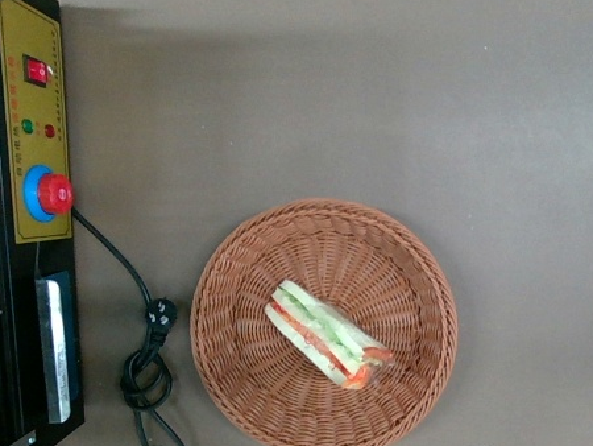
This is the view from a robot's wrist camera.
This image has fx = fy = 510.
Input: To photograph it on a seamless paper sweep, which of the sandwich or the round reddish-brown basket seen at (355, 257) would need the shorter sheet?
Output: the sandwich
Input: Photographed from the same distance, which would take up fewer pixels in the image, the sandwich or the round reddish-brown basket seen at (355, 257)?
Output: the sandwich
